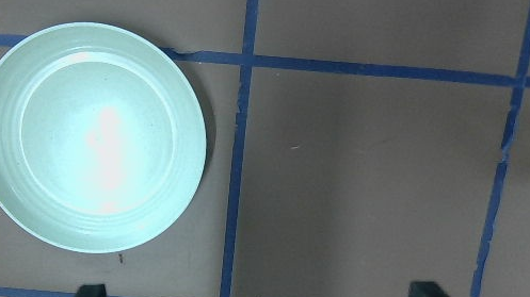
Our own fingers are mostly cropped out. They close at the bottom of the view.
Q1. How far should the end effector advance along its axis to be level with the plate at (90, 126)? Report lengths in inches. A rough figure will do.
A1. ~11 inches

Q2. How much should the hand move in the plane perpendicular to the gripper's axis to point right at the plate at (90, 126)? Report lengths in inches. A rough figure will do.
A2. 5 inches left; 1 inch up

